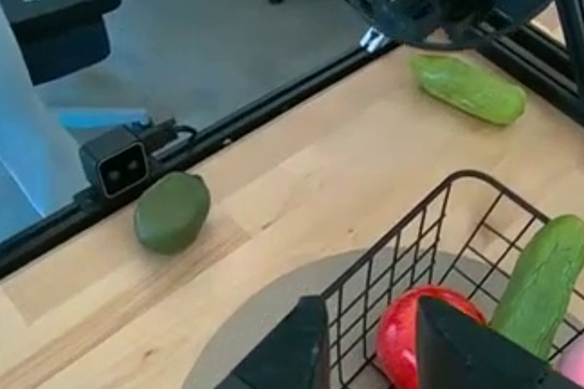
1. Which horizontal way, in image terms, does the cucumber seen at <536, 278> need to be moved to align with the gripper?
left
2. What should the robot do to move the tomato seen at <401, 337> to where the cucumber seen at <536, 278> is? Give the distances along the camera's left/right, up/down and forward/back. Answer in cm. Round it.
8 centimeters to the right / 4 centimeters up / 4 centimeters back
